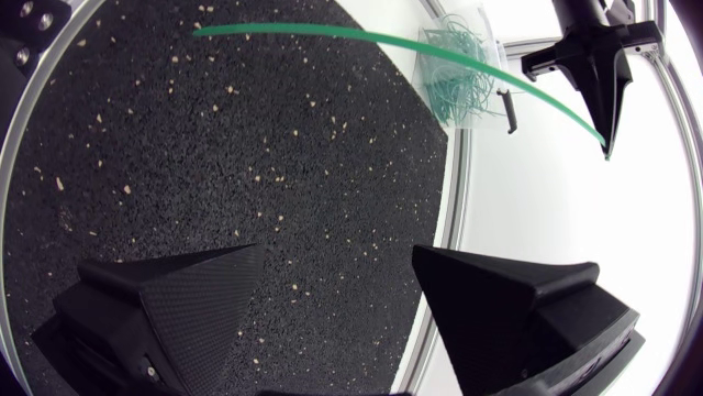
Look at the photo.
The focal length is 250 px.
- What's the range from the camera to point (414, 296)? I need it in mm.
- 413 mm
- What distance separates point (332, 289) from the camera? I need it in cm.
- 26.9 cm
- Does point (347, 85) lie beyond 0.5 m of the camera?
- no
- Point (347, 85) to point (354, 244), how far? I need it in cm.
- 19.4 cm
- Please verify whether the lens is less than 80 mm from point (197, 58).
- no
